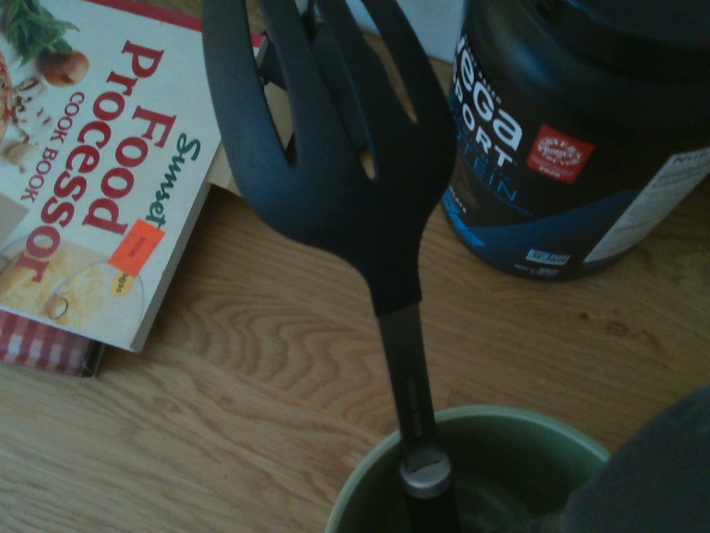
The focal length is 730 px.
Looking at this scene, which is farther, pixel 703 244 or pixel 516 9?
pixel 703 244

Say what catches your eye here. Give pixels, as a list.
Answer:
- black slotted utensil (335,165)

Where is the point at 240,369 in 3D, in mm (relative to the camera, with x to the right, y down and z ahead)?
(-60, 54, 381)

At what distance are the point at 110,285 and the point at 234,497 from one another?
4.79 inches

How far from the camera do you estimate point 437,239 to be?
402 mm

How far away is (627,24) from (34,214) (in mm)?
294

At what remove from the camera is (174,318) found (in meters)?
0.390

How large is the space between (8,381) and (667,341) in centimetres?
34.3

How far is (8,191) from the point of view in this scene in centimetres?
37.6

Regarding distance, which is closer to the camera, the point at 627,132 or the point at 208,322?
the point at 627,132

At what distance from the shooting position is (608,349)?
14.95 inches

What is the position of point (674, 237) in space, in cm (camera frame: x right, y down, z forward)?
(17.2, -1.6, 39.4)

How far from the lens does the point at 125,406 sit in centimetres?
37.7

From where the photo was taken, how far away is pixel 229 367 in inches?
15.01

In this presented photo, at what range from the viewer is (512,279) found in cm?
39.2

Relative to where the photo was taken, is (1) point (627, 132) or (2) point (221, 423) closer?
(1) point (627, 132)

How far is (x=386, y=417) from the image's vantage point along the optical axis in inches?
14.71

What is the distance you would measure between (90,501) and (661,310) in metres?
0.307
